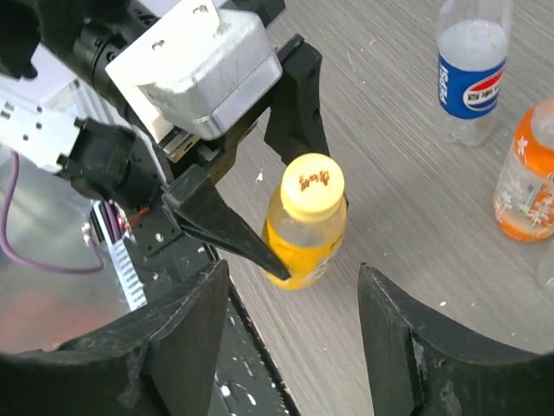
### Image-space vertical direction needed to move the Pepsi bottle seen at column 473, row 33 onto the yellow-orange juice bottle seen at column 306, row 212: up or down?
Down

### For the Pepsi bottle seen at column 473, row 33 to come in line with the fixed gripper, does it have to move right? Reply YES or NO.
NO

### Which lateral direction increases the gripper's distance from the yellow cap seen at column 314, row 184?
Left

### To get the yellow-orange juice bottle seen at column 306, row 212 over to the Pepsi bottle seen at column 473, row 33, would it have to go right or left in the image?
Right

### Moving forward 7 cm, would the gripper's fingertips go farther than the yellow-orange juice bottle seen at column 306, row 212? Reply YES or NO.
YES

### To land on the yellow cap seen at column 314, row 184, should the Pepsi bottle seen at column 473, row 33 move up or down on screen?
Down

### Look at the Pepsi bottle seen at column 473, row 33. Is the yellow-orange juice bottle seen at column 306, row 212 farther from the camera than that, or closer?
Closer

